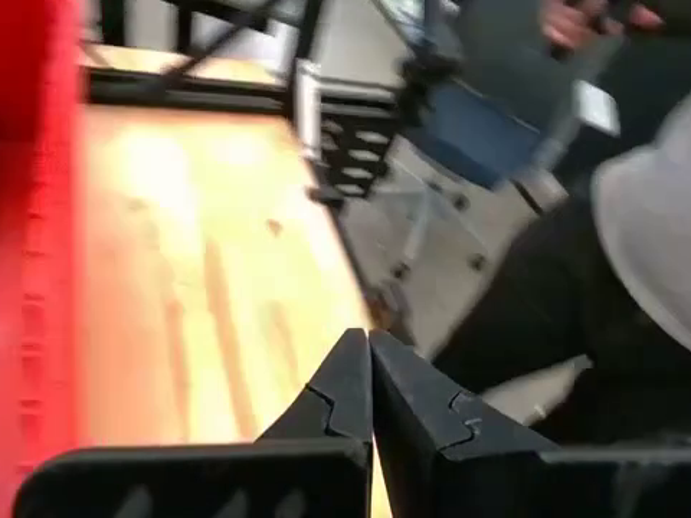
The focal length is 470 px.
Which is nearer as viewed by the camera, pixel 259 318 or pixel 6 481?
pixel 6 481

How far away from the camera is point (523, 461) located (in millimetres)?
42

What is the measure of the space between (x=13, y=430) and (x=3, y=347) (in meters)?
0.081

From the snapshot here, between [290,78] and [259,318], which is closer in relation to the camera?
[259,318]

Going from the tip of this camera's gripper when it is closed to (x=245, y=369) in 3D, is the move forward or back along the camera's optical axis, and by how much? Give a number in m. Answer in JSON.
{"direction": "forward", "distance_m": 0.361}

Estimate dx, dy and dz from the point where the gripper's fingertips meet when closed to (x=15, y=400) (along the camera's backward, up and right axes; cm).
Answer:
(-26.8, -10.0, -28.5)

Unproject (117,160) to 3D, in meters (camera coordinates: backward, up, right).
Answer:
(-0.613, 0.133, -0.307)

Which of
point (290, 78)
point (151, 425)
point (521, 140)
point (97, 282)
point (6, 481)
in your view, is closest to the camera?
point (6, 481)

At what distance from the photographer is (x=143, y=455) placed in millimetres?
34

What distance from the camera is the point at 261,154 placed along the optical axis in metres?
0.721

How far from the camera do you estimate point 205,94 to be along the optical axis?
0.751 metres

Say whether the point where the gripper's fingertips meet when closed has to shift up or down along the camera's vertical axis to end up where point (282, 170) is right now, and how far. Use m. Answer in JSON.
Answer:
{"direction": "up", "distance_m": 0.155}

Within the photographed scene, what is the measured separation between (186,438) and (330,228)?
1.133 feet

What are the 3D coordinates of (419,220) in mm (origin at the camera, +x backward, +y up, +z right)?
(-1938, 157, 302)

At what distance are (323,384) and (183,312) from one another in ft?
1.481

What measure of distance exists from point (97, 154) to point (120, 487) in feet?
2.204

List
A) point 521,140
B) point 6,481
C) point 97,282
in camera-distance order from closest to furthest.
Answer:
1. point 6,481
2. point 97,282
3. point 521,140

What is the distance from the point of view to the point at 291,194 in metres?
0.681

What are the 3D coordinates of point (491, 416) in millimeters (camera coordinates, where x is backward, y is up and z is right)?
(-67, -23, 21)

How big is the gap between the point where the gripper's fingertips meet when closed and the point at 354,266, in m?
0.512

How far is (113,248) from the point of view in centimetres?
51.9

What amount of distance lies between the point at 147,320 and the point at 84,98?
0.403m

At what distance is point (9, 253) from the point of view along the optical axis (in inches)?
18.20

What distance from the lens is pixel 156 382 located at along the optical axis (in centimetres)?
43.2

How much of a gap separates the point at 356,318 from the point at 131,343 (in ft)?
0.822

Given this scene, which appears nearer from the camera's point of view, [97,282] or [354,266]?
[97,282]

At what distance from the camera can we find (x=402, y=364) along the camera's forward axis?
0.087 metres
